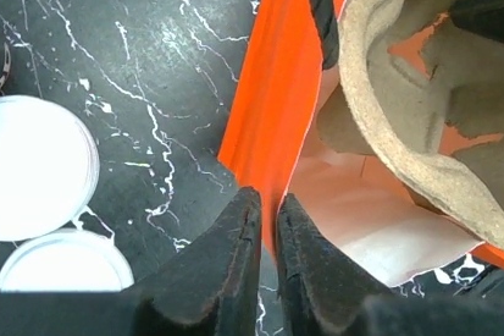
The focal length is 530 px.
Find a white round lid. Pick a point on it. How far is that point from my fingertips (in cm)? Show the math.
Where the fingertips would meet: pixel (266, 195), depth: about 14.9 cm
White round lid: pixel (66, 262), depth: about 35.1 cm
Forward = object depth - fingertip depth = 35.1 - 14.9 = 20.2 cm
Right of the fingertips: about -13.7 cm
Down from the fingertips: about 6.9 cm
Distance = sqrt(forward^2 + right^2 + down^2) = sqrt(20.2^2 + (-13.7)^2 + 6.9^2) = 25.4 cm
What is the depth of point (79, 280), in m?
0.35
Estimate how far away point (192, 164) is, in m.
0.38
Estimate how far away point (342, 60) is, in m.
0.13
